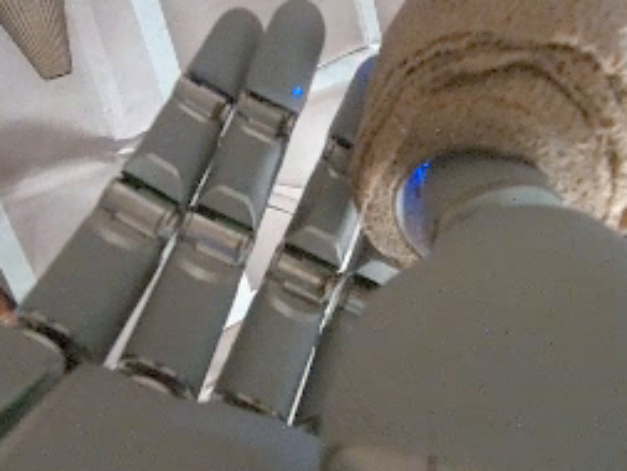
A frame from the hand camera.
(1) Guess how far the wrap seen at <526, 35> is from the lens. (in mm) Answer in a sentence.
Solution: In camera coordinates, the wrap seen at <526, 35> has a depth of 95 mm.
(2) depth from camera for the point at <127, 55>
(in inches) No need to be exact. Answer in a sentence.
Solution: The z-distance from the camera to the point at <127, 55> is 16 in.
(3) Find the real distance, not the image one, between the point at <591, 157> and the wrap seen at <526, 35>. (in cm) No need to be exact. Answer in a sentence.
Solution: In the real scene, the point at <591, 157> and the wrap seen at <526, 35> are separated by 2 cm, point to point.
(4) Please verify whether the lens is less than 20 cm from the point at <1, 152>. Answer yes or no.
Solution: no
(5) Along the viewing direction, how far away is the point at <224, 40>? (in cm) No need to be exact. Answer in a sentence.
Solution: Seen from the camera, the point at <224, 40> lies at a depth of 14 cm.
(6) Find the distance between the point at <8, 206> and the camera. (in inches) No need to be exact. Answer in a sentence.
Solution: In this image, the depth of the point at <8, 206> is roughly 15 in.
